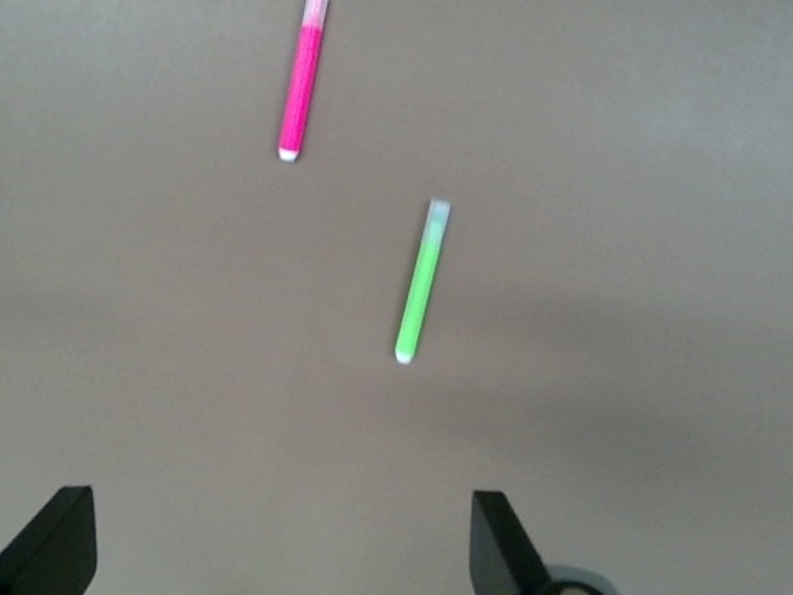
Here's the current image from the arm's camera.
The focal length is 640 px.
Should someone who says the green pen at (420, 283) appears left of the gripper in the wrist camera view be corrected?
yes
Does a band rising from the image's bottom edge touch the green pen at (420, 283) before it touches the magenta pen at (304, 68)?
yes
